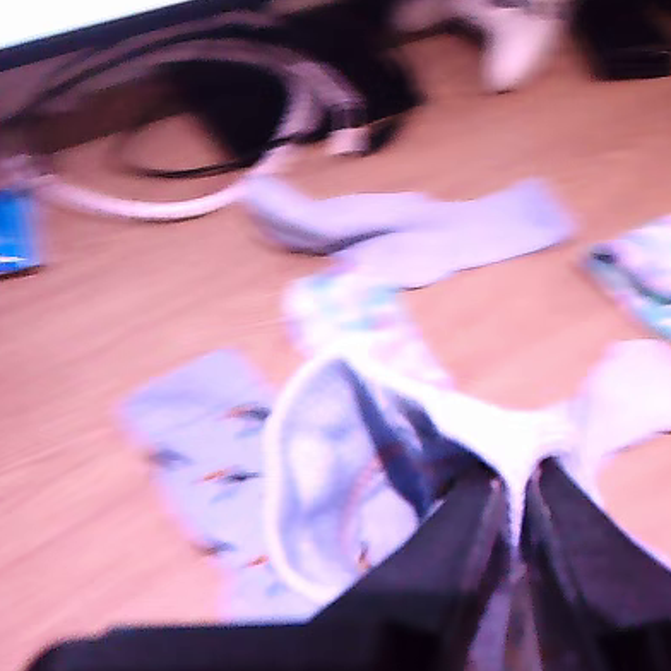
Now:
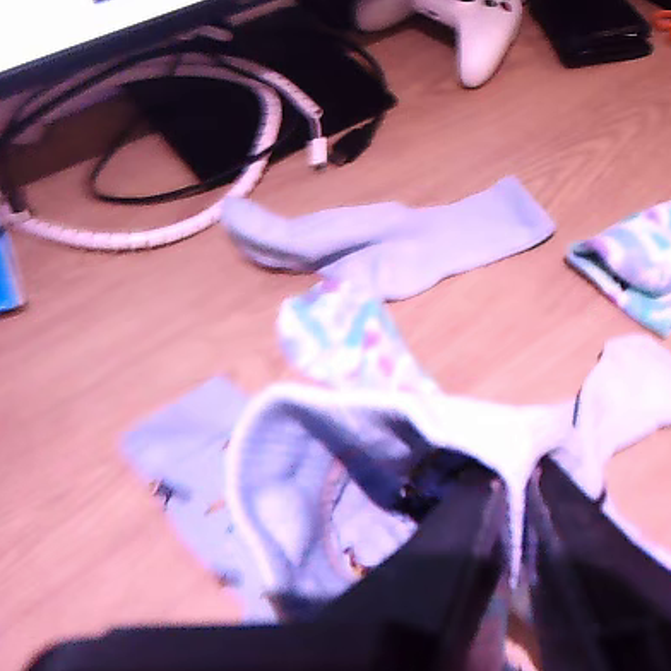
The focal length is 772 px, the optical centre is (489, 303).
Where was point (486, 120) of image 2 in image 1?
[512, 124]
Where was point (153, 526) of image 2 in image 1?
[142, 491]
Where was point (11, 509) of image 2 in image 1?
[6, 462]
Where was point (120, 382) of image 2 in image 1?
[127, 347]
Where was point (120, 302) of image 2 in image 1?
[134, 270]
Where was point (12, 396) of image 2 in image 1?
[19, 352]
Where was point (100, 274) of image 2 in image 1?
[117, 242]
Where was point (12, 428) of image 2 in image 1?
[15, 383]
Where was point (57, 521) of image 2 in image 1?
[50, 477]
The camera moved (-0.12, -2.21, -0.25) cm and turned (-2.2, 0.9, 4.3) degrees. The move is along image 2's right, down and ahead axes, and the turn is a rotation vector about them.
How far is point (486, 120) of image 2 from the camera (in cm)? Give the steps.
In image 1: (512, 124)
Lens distortion: small
Corrected for the turn = (512, 124) rotated by (2.2, -0.9, -4.3) degrees = (485, 92)
Shift in y = 92 - 120 = -28 px
Pixels from centre = 92 - 303 = -211 px
Depth = (focal length * move down - pixels from centre * move ahead) / shift = (772 * (-2.21) - (-211) * (-0.25)) / (-28) = (-1706.12 - 52.75) / (-28) = -1758.87 / (-28) = 62.8 cm
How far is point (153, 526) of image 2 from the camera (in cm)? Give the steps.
In image 1: (142, 491)
Lens distortion: small
Corrected for the turn = (142, 491) rotated by (2.2, -0.9, -4.3) degrees = (145, 487)
Shift in y = 487 - 526 = -39 px
Pixels from centre = 487 - 303 = 184 px
Depth = (focal length * move down - pixels from centre * move ahead) / shift = (772 * (-2.21) - 184 * (-0.25)) / (-39) = (-1706.12 - (-46)) / (-39) = -1660.12 / (-39) = 42.6 cm
